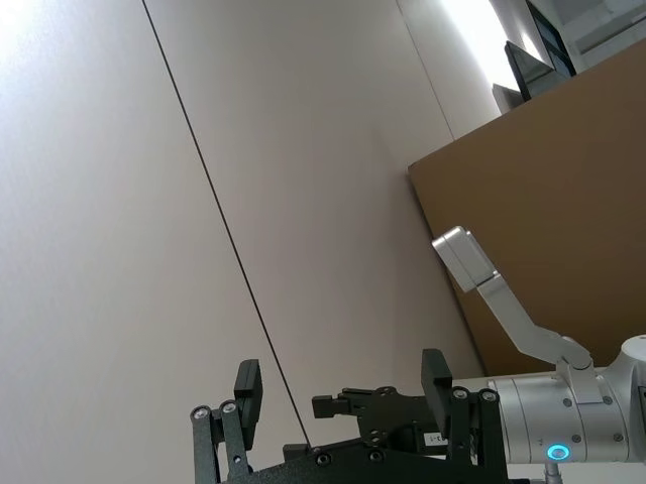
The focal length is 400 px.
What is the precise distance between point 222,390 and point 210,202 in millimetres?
272

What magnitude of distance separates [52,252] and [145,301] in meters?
0.12

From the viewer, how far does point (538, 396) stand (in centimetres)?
26.4

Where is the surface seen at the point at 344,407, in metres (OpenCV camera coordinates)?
(0.017, 0.151, 0.347)

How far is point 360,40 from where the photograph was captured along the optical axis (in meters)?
1.07

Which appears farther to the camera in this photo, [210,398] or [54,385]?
[210,398]

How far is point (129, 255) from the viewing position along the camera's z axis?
19.81 inches

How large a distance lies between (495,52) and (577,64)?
1.43m

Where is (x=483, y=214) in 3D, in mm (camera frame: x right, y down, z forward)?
(351, -48, 875)

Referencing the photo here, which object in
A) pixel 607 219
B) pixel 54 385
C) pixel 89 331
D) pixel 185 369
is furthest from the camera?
pixel 607 219

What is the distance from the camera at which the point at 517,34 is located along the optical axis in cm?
210.3

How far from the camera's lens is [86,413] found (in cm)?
42.2

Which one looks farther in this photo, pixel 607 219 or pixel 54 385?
pixel 607 219

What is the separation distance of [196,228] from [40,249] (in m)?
0.19

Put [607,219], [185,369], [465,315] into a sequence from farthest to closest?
[465,315] → [607,219] → [185,369]

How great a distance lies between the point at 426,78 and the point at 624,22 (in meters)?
2.20

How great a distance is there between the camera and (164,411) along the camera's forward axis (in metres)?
0.47

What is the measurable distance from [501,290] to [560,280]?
2.095 feet

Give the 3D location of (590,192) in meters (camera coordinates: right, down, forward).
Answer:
(0.494, -0.082, 0.732)

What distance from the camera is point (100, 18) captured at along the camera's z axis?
0.57 meters

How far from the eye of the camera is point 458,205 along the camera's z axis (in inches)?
35.86

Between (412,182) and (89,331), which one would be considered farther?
(412,182)

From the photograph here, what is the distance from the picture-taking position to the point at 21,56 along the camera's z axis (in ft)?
1.57
